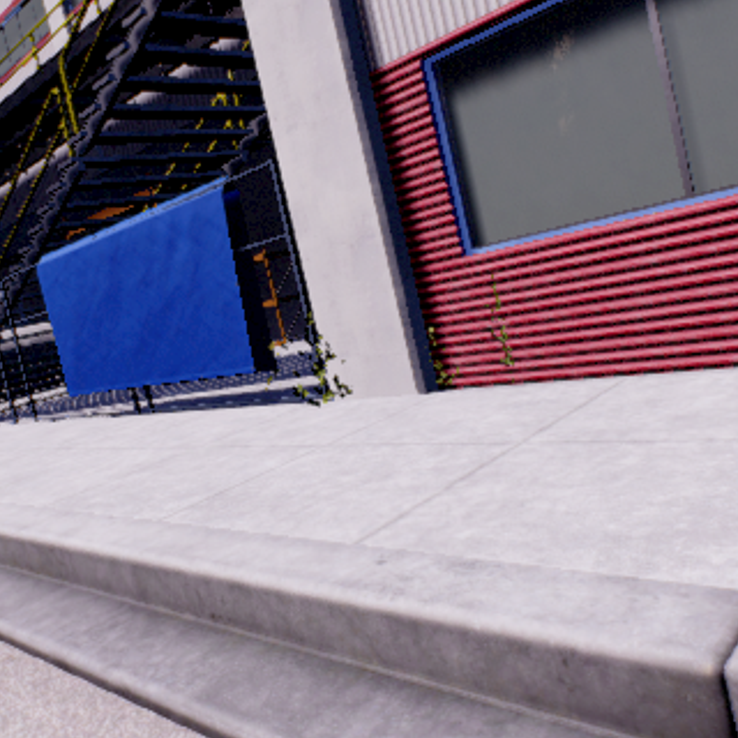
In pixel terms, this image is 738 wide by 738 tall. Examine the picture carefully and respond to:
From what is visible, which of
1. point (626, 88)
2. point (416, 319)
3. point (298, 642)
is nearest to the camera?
point (298, 642)

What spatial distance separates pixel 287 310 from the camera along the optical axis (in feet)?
59.8

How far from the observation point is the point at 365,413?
514 centimetres

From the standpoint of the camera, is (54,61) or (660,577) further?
(54,61)

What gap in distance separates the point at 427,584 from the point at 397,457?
161 centimetres

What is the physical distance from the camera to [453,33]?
17.3 feet

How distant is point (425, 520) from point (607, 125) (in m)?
3.31

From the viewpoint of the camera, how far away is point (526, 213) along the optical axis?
5.42 metres

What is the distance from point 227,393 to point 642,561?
7770 mm

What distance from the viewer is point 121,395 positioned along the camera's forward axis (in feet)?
41.5

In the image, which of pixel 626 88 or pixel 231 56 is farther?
pixel 231 56

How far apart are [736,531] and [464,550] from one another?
2.45 ft

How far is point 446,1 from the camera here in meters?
5.25

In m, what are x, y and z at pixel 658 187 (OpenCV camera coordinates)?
(1.76, -1.15, 4.87)

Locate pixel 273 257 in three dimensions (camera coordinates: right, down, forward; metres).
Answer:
(-2.24, -2.55, 16.40)

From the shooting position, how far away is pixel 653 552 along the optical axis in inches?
86.0

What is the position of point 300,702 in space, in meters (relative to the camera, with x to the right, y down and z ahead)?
(-0.20, 0.92, 2.09)

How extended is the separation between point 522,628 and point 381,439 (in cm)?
242

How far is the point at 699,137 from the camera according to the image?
4.67m

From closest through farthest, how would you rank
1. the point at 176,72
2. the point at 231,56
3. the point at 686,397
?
the point at 686,397, the point at 231,56, the point at 176,72

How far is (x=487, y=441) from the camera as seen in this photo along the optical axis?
3.74 meters

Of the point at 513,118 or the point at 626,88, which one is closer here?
the point at 626,88

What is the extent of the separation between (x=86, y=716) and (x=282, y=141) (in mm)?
4931
